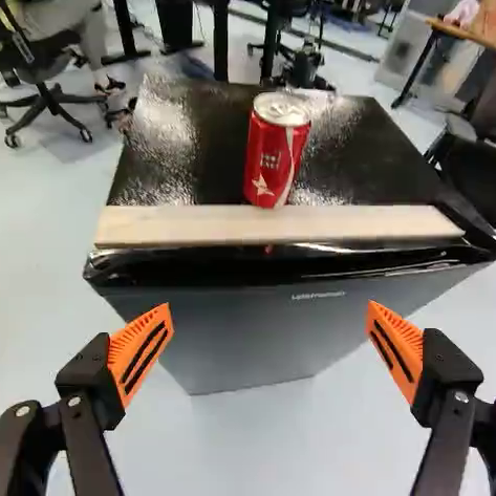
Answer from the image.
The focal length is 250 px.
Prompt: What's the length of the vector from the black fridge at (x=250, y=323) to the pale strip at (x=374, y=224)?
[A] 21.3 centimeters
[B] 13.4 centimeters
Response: A

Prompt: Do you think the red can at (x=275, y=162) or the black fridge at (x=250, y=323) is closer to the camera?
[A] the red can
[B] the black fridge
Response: A

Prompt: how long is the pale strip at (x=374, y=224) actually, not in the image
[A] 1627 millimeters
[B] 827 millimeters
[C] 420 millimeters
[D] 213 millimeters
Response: C

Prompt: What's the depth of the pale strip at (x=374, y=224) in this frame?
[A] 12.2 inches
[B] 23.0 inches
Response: A

